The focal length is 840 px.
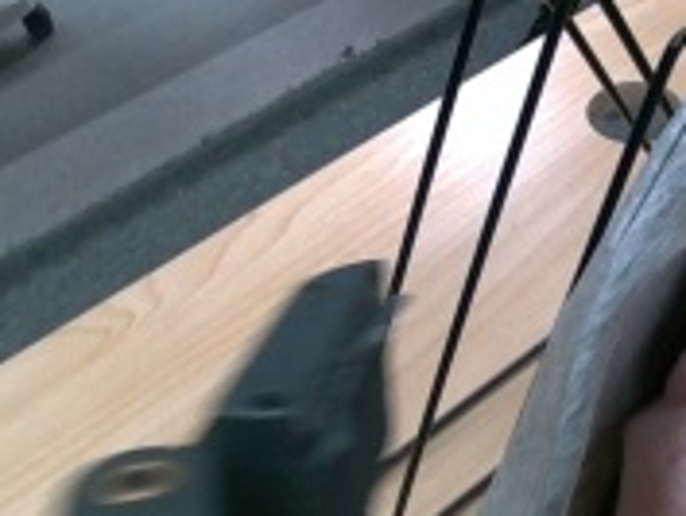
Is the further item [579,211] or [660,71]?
[579,211]

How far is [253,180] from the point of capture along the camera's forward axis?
1359 mm

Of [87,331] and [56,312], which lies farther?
[56,312]

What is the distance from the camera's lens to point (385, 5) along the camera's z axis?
5.286 ft

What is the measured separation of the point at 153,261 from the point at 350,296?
1220 mm

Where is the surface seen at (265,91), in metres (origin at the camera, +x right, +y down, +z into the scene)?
(-0.125, -0.285, 1.503)

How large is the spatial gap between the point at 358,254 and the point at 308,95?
1.121 meters

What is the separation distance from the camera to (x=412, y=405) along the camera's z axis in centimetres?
32.8

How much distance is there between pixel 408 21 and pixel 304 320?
154.4 centimetres

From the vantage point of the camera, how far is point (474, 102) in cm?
44.3

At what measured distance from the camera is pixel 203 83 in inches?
61.23

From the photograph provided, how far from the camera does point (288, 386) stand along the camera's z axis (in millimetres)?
77

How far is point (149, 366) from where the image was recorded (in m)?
0.373

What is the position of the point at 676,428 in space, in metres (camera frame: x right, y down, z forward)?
(0.058, 0.030, 0.139)

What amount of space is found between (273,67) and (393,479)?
1310mm

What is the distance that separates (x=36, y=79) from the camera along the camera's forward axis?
1.670 meters

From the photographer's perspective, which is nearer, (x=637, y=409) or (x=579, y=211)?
(x=637, y=409)
